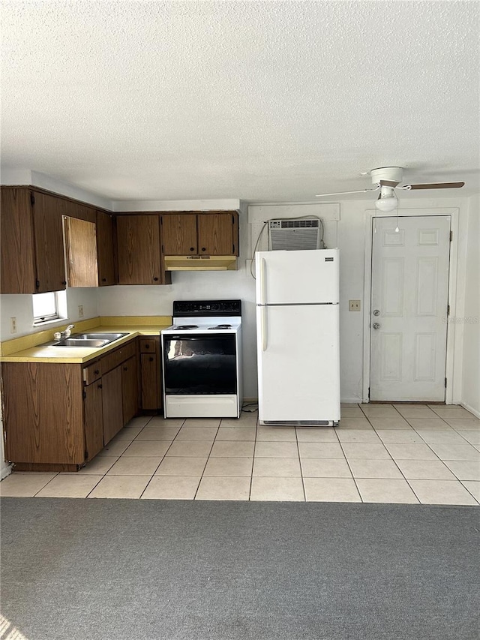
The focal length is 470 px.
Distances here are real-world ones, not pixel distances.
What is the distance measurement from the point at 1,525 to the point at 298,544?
1719 millimetres

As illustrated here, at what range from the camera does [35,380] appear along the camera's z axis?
10.8 ft

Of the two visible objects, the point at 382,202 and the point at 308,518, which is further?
the point at 382,202

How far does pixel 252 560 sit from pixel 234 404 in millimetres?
2190

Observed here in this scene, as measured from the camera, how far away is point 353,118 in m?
2.17

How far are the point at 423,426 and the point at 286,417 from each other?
1.26 metres

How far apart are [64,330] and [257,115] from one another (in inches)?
116

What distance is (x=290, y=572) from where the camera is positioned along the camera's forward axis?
228 centimetres

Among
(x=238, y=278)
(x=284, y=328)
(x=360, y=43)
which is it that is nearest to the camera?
(x=360, y=43)

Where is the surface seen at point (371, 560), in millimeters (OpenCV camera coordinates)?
(665, 1215, 2363)

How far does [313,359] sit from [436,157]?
1980 millimetres

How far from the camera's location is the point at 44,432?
3.34 meters

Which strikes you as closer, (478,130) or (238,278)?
(478,130)

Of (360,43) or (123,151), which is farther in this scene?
(123,151)

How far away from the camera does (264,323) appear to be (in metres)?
4.22

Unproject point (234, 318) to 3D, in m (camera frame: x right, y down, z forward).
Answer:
(-0.06, -0.02, 4.98)

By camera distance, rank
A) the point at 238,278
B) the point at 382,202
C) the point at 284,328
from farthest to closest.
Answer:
the point at 238,278
the point at 284,328
the point at 382,202

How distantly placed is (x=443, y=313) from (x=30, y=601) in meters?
4.31

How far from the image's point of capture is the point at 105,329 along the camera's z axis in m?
4.94

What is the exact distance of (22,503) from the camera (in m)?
2.98

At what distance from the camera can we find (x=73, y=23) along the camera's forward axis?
1306mm

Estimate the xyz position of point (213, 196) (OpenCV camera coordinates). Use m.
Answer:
(-0.25, -1.17, 4.45)

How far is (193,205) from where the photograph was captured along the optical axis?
4.64 metres
